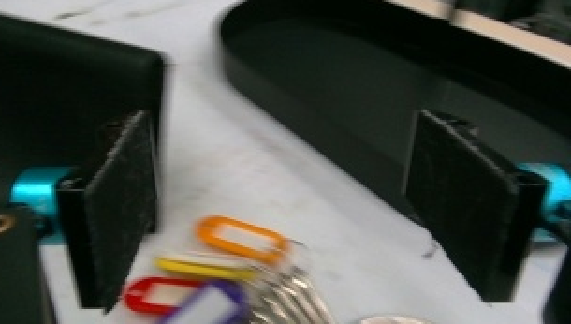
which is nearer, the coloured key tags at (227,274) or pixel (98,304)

pixel (98,304)

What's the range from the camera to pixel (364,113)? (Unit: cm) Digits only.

28

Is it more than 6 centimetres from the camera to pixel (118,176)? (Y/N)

Y

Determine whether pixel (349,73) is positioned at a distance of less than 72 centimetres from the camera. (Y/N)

Y

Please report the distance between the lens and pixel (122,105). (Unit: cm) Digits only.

17

